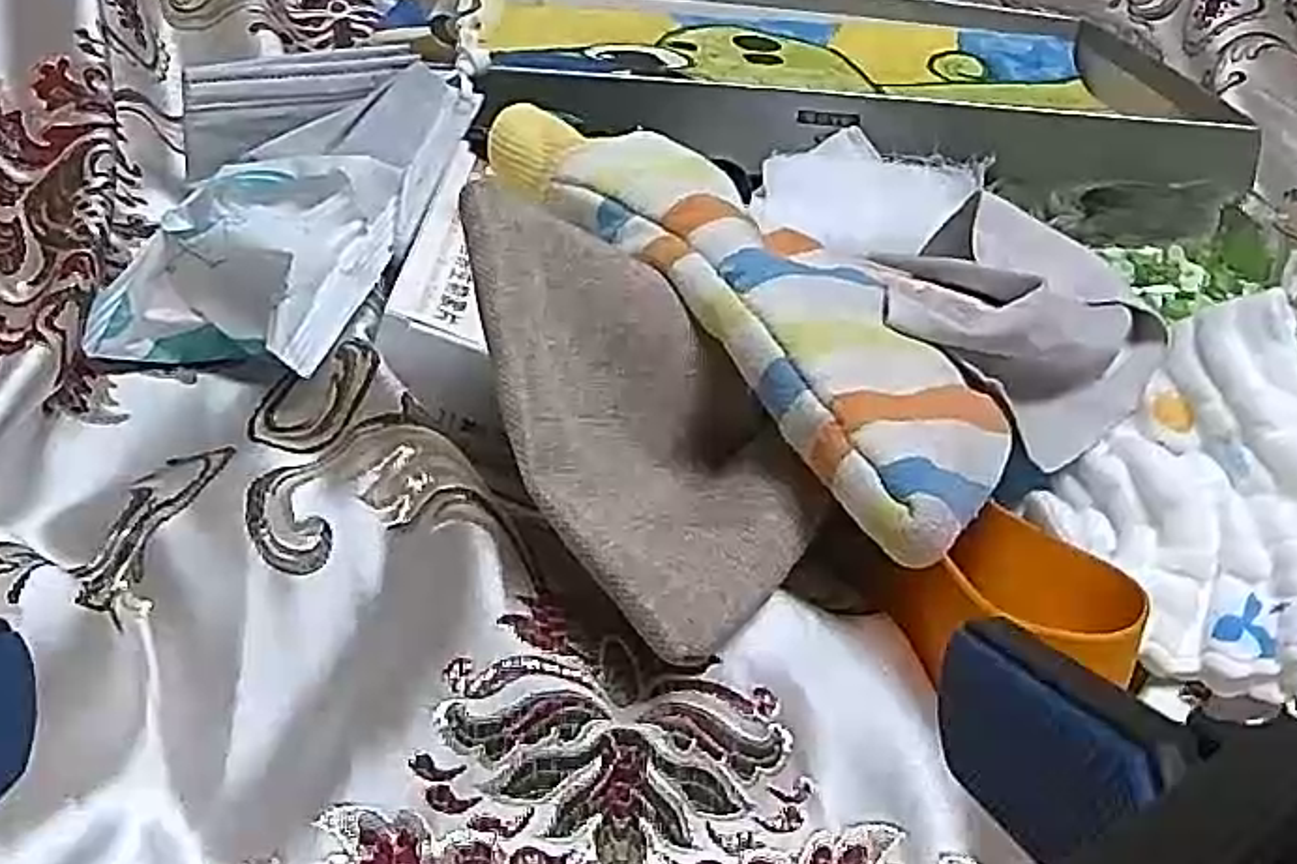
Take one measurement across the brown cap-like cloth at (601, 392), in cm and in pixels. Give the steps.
True size ≈ 10.4 cm
Opposite edges: (461, 214), (763, 599)
Apparent size = √((763 - 461)² + (599 - 214)²) = 489 px
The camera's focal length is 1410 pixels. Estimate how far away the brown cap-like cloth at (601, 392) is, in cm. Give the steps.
Distance from the camera = focal length × true size / apparent size = 1410 × 10.4 / 489 = 30.0 cm
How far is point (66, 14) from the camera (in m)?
0.46
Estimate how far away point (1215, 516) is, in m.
0.34
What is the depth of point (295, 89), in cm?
47.1
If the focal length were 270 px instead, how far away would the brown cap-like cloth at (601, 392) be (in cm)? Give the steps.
Distance from the camera = focal length × true size / apparent size = 270 × 10.4 / 489 = 5.7 cm
